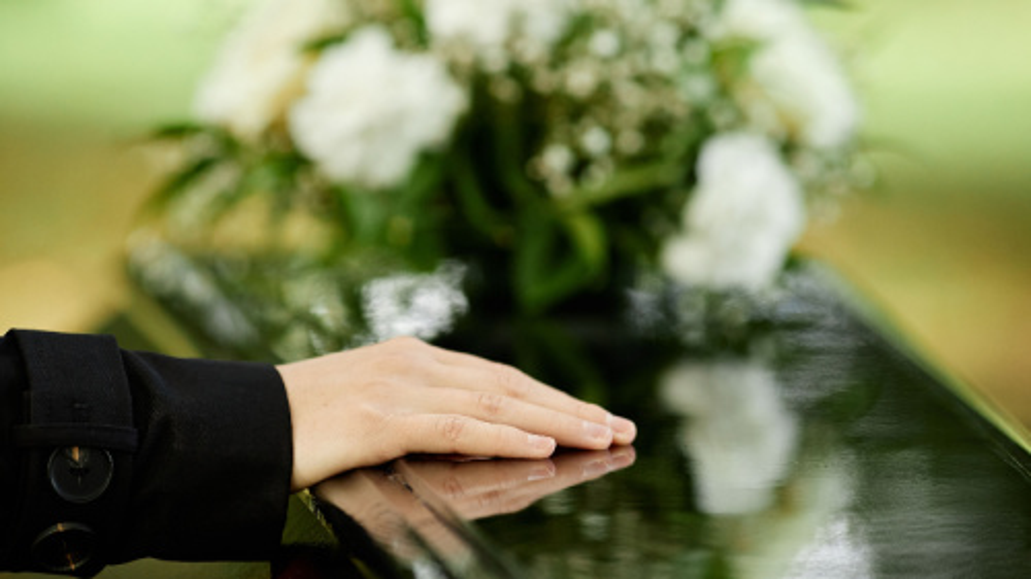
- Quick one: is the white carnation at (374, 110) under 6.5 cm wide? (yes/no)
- No.
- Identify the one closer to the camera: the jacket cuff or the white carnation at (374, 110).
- The jacket cuff.
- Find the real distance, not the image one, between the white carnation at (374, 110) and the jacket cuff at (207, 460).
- 42.8 cm.
